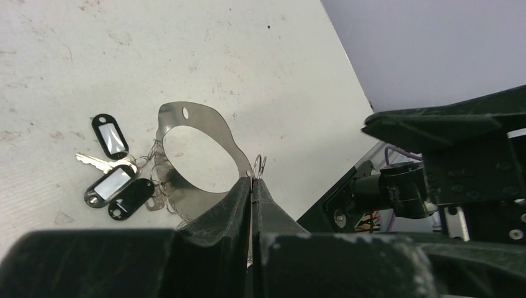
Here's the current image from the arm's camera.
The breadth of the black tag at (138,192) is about 2 cm.
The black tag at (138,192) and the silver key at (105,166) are 4 cm apart.
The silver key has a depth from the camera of 25 cm.
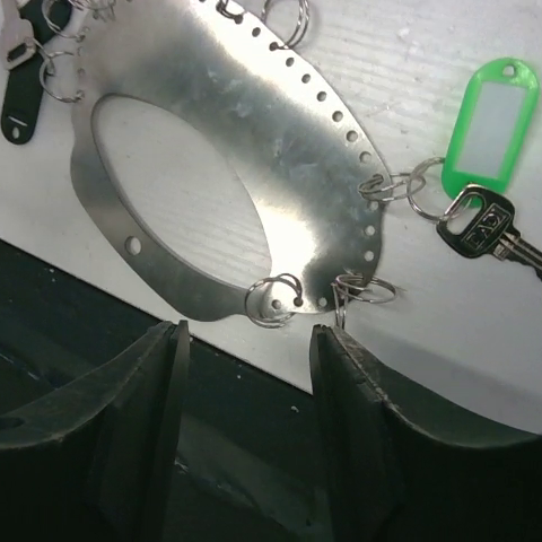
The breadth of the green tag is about 2 cm.
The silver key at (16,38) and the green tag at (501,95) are 22 cm apart.
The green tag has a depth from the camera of 16 cm.
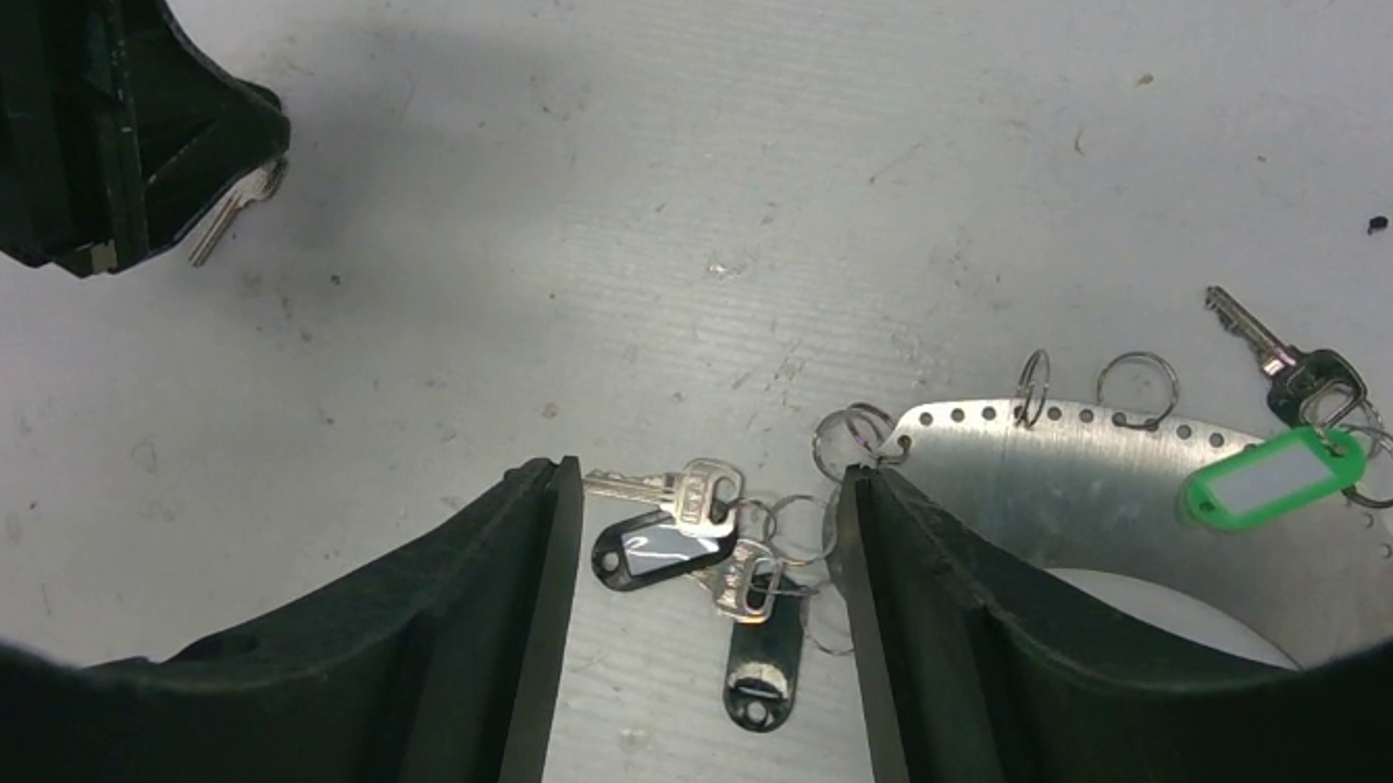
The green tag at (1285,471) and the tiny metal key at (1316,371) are 3 cm apart.
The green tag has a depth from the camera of 26 cm.
